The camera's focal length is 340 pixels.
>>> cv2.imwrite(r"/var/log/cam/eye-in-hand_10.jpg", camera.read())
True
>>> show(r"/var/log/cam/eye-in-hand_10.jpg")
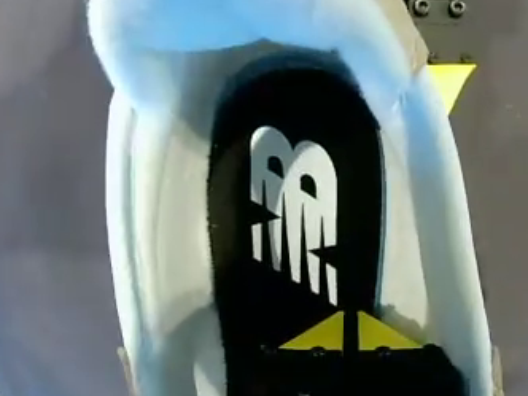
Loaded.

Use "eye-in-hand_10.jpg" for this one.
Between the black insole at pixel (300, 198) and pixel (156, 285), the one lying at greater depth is the black insole at pixel (300, 198).
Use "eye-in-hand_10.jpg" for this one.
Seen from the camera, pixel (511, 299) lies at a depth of 0.125 m.
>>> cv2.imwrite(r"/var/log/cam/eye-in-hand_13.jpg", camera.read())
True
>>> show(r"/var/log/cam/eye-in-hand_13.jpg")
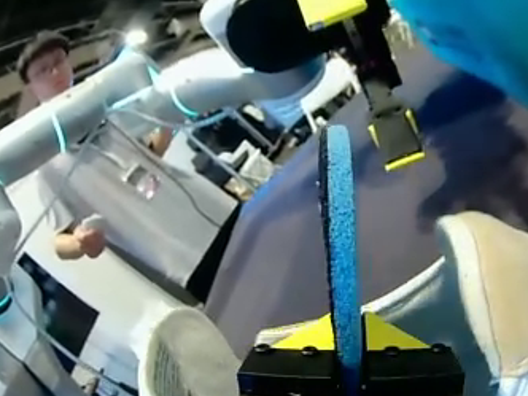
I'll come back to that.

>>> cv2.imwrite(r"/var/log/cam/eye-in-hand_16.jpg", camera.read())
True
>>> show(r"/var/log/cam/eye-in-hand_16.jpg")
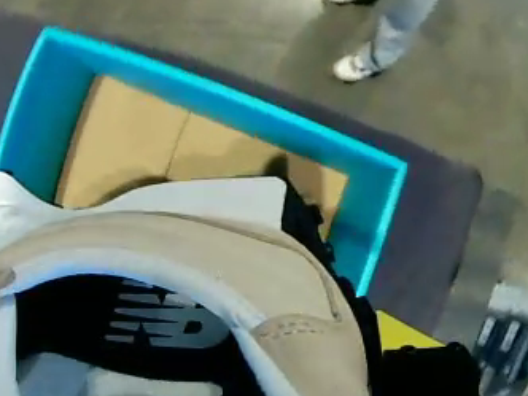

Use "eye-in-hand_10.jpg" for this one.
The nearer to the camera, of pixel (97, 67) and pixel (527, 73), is pixel (527, 73).
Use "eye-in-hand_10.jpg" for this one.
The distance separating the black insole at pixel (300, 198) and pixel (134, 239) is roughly 0.051 m.
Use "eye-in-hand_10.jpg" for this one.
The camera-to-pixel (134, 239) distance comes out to 0.075 m.
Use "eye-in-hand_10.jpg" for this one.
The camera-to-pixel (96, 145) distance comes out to 0.170 m.
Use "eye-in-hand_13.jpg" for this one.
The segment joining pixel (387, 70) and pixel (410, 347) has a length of 0.187 m.
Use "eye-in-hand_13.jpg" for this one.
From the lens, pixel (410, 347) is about 0.079 m away.
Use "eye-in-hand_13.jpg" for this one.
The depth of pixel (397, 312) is 0.123 m.
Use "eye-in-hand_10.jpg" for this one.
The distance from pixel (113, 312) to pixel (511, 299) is 0.216 m.
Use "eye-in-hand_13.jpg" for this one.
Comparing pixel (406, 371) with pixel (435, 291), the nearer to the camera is pixel (406, 371).
